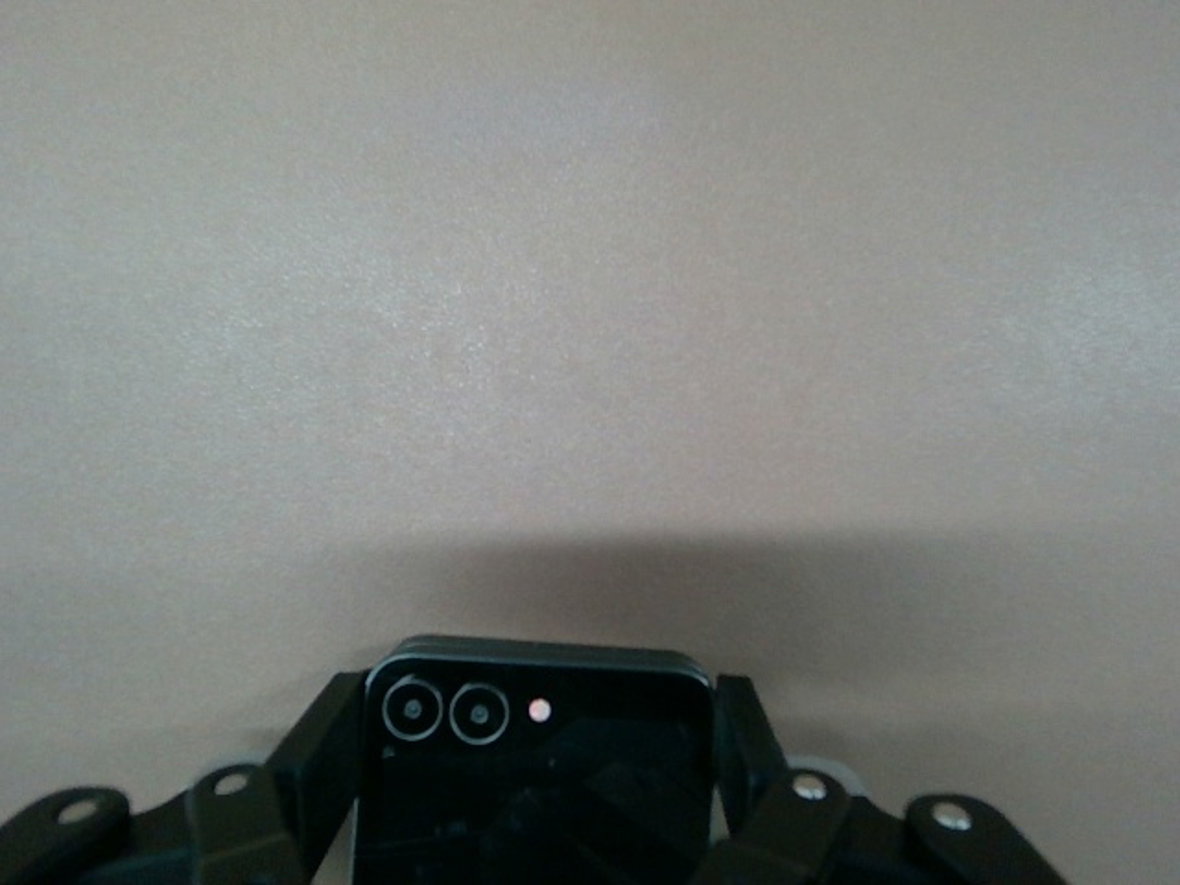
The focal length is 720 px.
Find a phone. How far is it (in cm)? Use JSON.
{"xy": [522, 764], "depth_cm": 13.9}
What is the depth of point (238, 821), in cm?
10.2
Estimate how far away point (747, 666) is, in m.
0.157
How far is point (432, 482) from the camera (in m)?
0.156
